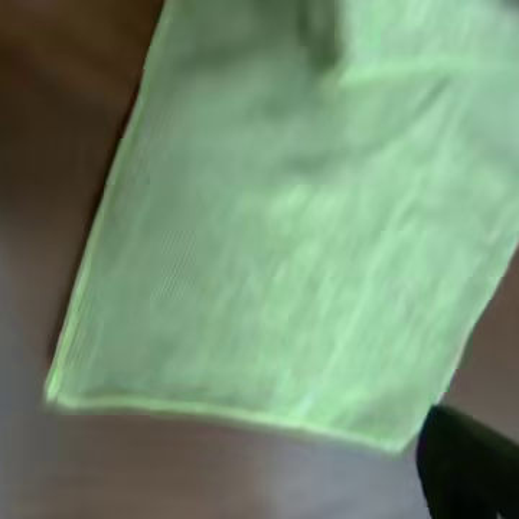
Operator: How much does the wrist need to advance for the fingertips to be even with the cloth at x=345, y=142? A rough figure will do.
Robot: About 0.18 m
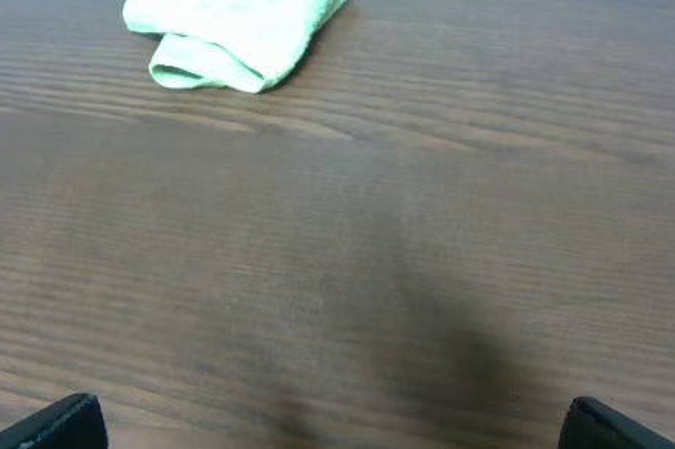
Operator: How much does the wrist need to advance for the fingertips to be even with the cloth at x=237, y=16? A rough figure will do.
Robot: About 0.29 m
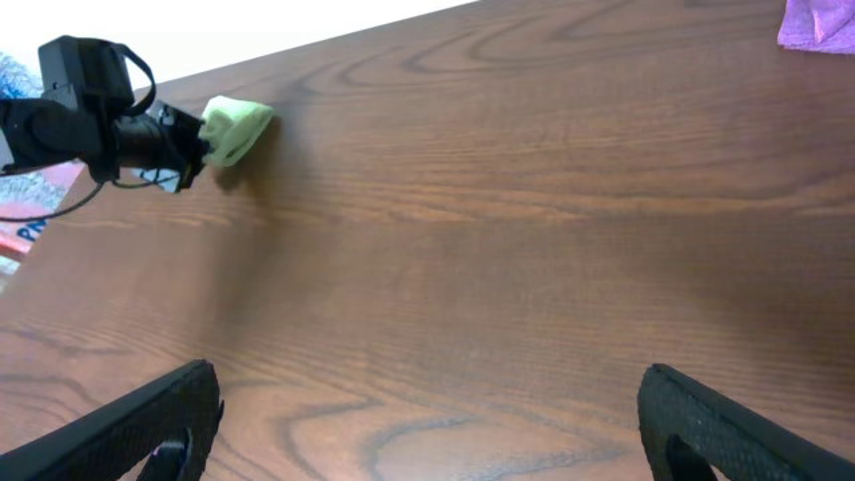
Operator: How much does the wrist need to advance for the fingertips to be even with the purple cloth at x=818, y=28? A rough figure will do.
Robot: About 0.31 m
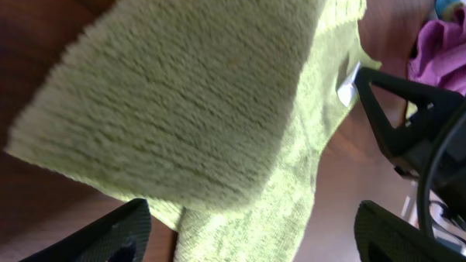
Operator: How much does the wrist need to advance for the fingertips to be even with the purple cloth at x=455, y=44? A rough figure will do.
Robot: About 0.31 m
